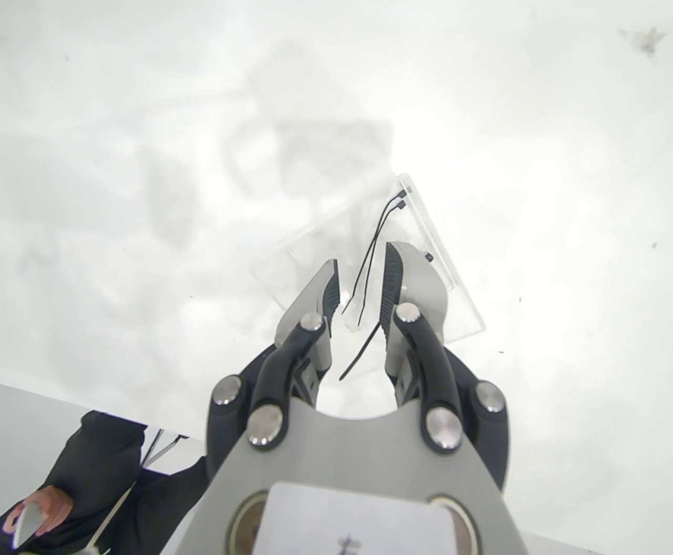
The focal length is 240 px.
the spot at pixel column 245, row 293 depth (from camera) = 7.0 inches
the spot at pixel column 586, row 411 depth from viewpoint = 7.6 inches
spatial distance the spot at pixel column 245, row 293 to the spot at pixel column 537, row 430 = 10.9 inches
